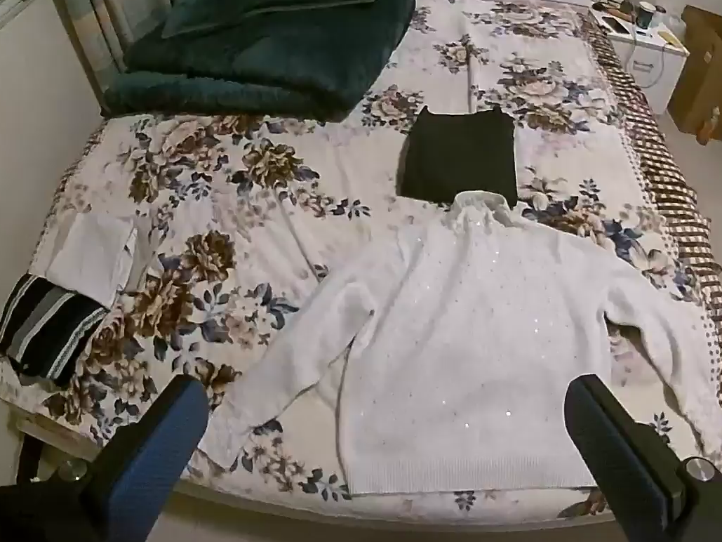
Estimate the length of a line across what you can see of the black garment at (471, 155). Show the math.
Real size ≈ 26.9 cm
Endpoints: (399, 154), (515, 157)
Size in pixels = √((515 - 399)² + (157 - 154)²) = 116 px
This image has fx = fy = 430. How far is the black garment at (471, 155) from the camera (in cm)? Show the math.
Distance = focal length · real size / size in pixels = 430 · 26.9 / 116 = 99.7 cm
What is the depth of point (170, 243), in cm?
86.3
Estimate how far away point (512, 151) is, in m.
0.932
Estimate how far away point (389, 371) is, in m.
0.695
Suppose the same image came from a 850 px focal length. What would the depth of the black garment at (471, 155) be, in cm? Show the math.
Distance = focal length · real size / size in pixels = 850 · 26.9 / 116 = 197.1 cm
